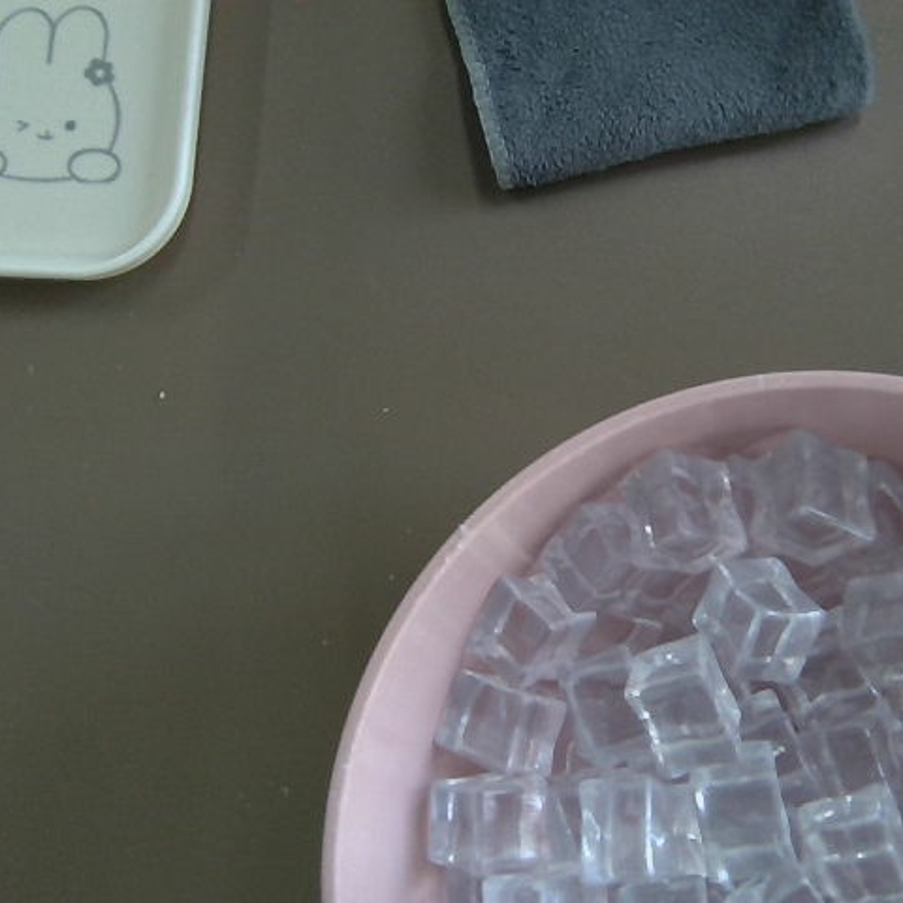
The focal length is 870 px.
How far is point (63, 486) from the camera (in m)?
0.289
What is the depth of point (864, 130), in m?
0.281
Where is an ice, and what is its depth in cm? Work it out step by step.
Location: (505, 728)
Edge pixels: (446, 709), (555, 744)
Span in pixels = sqrt((555 - 446)^2 + (744 - 709)^2) = 114 px
True span: about 2.9 cm
Distance from the camera = focal length * true span / span in pixels = 870 * 2.9 / 114 = 22.1 cm
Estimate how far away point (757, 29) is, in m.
0.274
